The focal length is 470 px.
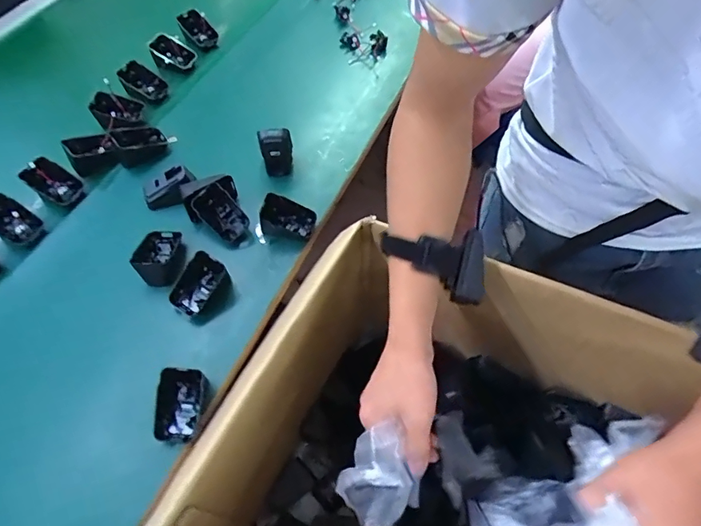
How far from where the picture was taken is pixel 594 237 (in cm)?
51.8

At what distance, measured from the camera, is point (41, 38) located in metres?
0.98

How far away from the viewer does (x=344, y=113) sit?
0.73 metres

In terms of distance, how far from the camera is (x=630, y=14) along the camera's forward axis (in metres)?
0.26

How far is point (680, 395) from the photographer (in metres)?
0.51

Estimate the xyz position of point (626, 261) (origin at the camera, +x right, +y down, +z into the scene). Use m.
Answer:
(0.321, -0.002, 0.541)

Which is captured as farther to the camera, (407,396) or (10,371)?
(10,371)

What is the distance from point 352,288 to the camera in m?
0.57

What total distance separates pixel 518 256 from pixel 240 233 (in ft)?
1.15

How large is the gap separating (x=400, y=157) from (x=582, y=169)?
19.6cm

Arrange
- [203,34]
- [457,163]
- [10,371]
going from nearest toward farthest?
[457,163] < [10,371] < [203,34]

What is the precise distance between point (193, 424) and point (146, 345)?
11.18 inches

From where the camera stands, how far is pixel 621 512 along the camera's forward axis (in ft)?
1.20

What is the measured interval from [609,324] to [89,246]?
64.3 centimetres

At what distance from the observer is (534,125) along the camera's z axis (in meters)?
0.51

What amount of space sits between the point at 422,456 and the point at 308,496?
268 millimetres

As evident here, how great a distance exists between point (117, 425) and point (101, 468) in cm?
5.7

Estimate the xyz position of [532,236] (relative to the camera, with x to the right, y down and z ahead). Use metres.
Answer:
(0.224, -0.033, 0.570)

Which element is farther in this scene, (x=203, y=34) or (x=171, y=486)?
(x=203, y=34)

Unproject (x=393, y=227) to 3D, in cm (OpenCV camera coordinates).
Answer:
(4.0, -3.4, 43.4)

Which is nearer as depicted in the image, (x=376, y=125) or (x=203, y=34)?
(x=376, y=125)

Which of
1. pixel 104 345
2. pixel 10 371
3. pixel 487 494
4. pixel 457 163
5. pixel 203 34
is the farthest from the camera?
pixel 203 34

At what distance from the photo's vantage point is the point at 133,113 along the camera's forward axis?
2.285 feet
